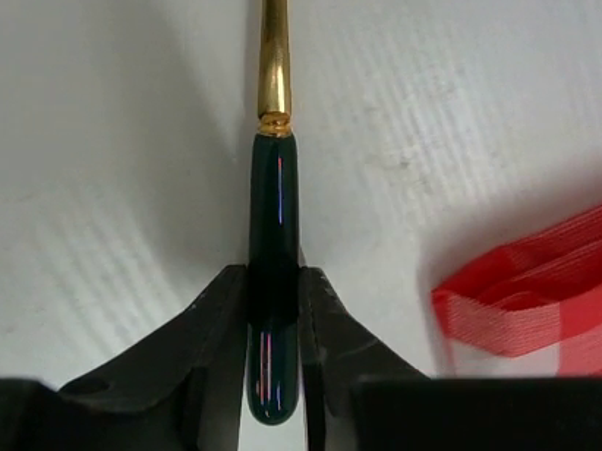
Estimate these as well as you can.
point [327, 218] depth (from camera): 15.3 cm.
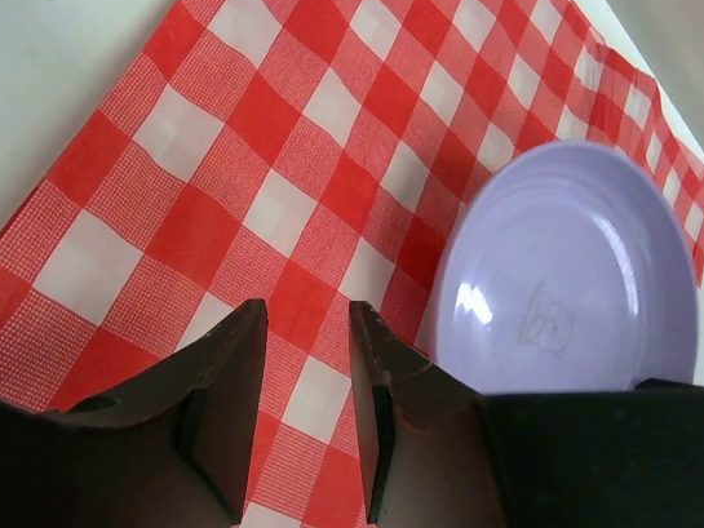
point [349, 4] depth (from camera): 26.7 cm.
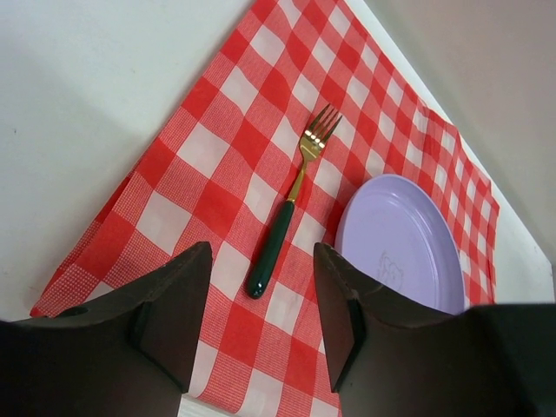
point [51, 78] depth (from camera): 19.1 cm.
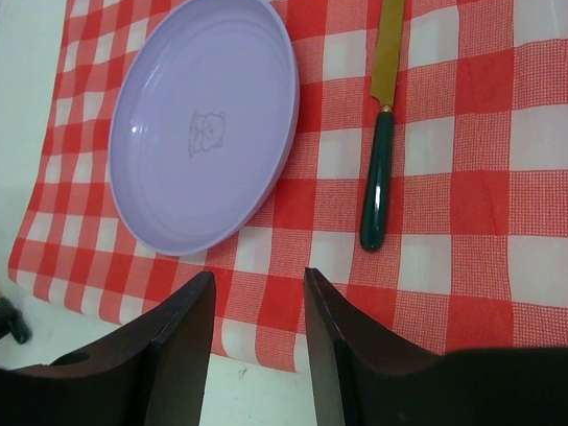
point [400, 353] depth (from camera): 7.3 cm.
